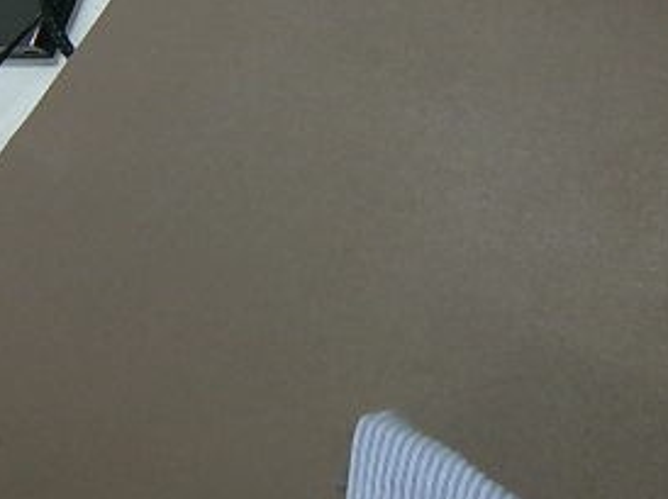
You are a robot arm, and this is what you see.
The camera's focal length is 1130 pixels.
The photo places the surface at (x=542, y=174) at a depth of 30.1 cm.
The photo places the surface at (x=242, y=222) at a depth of 35.1 cm.
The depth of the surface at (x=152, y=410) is 34.2 cm.
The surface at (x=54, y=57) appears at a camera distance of 60.8 cm.
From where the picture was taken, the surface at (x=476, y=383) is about 28.9 cm away.
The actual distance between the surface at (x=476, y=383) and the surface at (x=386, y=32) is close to 12.0 cm.
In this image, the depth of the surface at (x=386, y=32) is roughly 35.0 cm.
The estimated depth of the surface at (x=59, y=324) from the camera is 37.5 cm.
